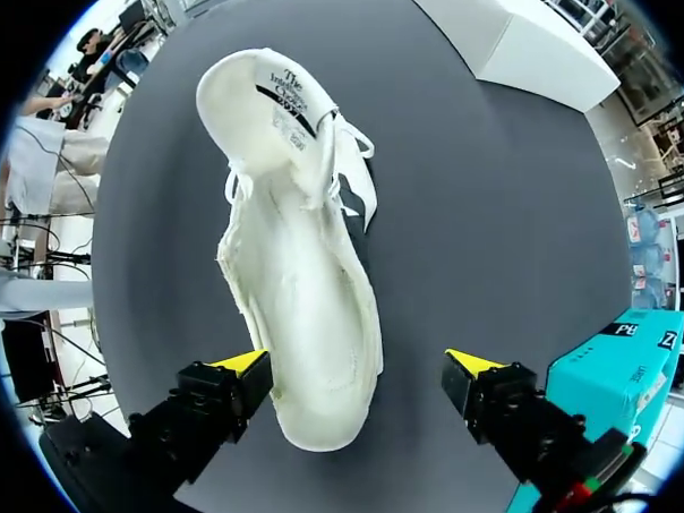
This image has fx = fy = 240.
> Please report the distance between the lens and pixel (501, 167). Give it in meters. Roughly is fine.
0.22 meters.
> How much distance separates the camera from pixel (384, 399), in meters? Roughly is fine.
0.20 meters.
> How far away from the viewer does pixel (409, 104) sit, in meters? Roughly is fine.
0.23 meters.
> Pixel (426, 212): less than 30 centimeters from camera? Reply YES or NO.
YES.
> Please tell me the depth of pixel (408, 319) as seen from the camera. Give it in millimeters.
207 millimeters.
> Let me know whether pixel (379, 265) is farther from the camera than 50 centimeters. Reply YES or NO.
NO.
